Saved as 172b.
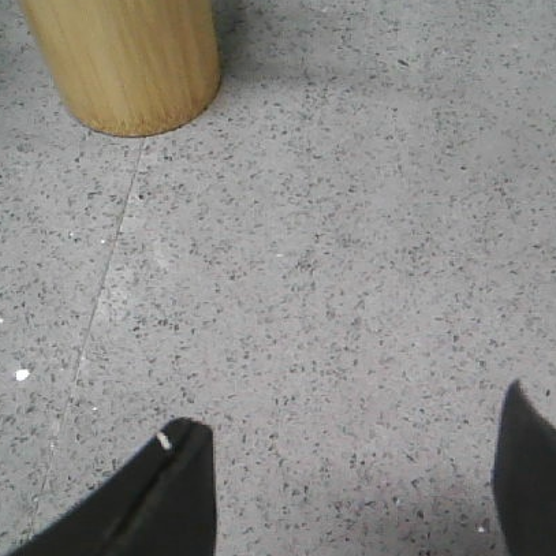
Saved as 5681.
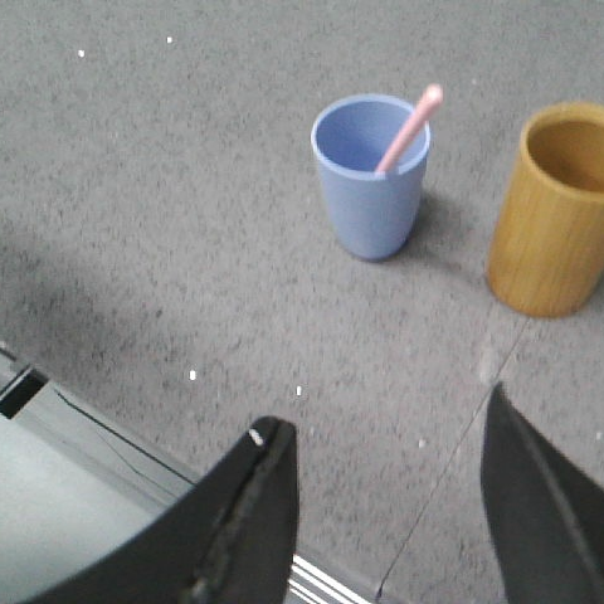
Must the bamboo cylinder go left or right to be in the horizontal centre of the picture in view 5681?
left
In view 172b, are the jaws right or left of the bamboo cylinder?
right
